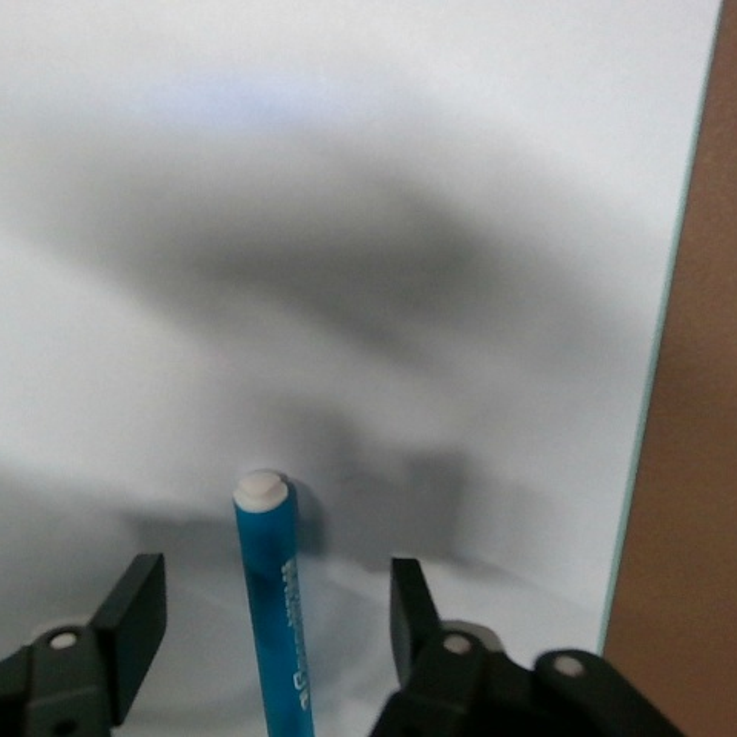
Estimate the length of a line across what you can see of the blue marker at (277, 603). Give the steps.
Physical size ≈ 1.4 cm
Edges: (249, 606), (299, 602)
Apparent size = √((299 - 249)² + (606 - 602)²) = 50 px
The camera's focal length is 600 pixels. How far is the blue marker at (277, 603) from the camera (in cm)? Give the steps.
Distance from the camera = focal length · physical size / apparent size = 600 · 1.4 / 50 = 16.8 cm
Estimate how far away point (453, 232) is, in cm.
14.6
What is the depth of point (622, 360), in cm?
15.3
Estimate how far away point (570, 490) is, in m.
0.17
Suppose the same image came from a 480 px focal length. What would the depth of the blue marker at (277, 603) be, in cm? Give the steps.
Distance from the camera = focal length · physical size / apparent size = 480 · 1.4 / 50 = 13.4 cm
